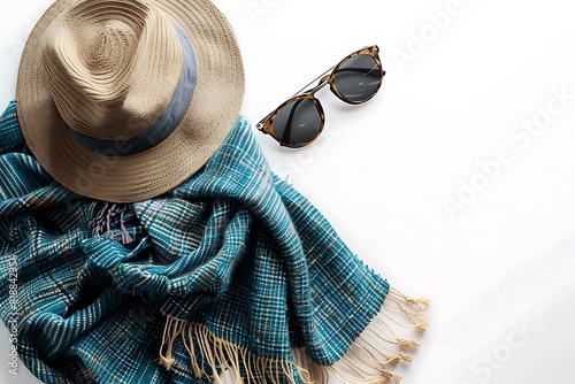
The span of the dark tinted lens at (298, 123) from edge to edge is 5.1cm.
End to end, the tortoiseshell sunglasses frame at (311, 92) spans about 14.1cm.
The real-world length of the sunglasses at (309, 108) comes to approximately 13.6cm.
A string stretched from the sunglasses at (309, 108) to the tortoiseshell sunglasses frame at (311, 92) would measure 1.7cm.
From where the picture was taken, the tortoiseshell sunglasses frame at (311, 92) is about 91.2cm away.
